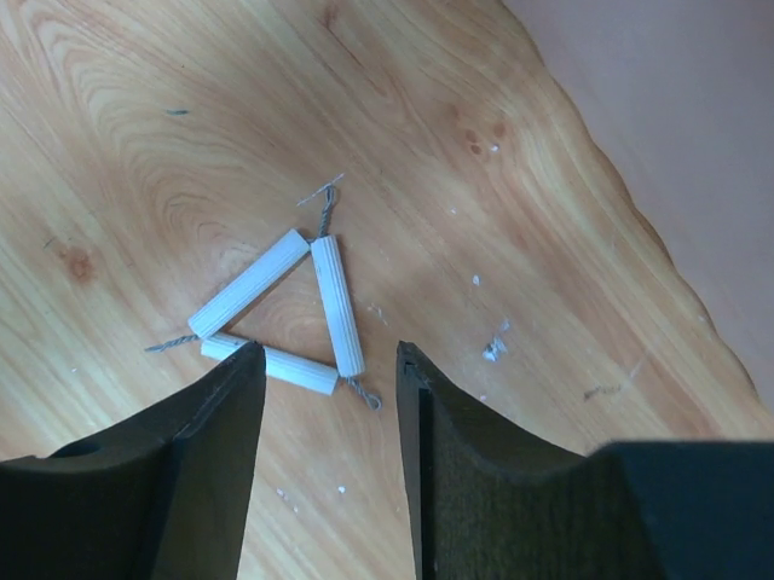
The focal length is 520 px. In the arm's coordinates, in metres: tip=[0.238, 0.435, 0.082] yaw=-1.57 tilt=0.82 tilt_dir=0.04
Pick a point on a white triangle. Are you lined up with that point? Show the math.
White triangle: pixel (338, 308)
Where the gripper would land if lowered vertically: (342, 330)
Offset right in the picture ≈ -0.001 m
Offset up in the picture ≈ 0.008 m
Picture right, in the arm's axes = (cos(yaw), sin(yaw)) = (cos(-1.57), sin(-1.57)) = (0.001, -1.000)
Picture up, in the arm's axes = (-sin(yaw), cos(yaw)) = (1.000, 0.001)
Move = offset right × picture right + offset up × picture up = -0.001 × (0.001, -1.000) + 0.008 × (1.000, 0.001) = (0.008, 0.001) m
New position = tip + move = (0.238, 0.435) + (0.008, 0.001) = (0.246, 0.436) m
Distance to move = √(0.008² + 0.001²) = 0.008 m
Lined up (within 0.02 m)? 0.008 < 0.02, so yes
